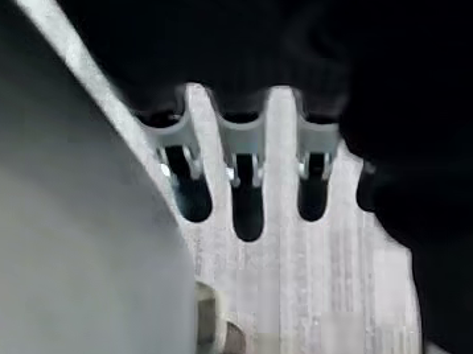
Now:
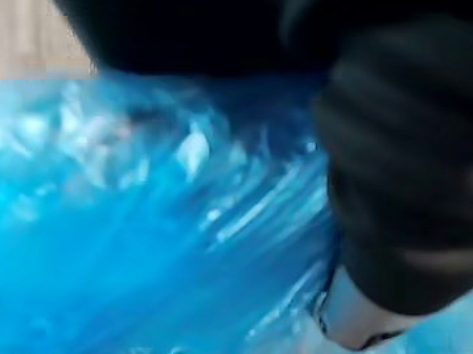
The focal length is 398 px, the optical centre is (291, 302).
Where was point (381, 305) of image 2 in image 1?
on the gripper
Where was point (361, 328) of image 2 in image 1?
on the gripper
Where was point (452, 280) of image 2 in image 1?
on the gripper
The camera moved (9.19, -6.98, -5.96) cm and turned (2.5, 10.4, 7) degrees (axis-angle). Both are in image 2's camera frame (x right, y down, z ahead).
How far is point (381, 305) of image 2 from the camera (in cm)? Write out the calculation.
Match in image 1: it moves with the camera, so can't triangulate
Estimated depth ≈ 7.7 cm
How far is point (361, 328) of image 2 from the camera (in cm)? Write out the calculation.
Match in image 1: it moves with the camera, so can't triangulate
Estimated depth ≈ 8.8 cm
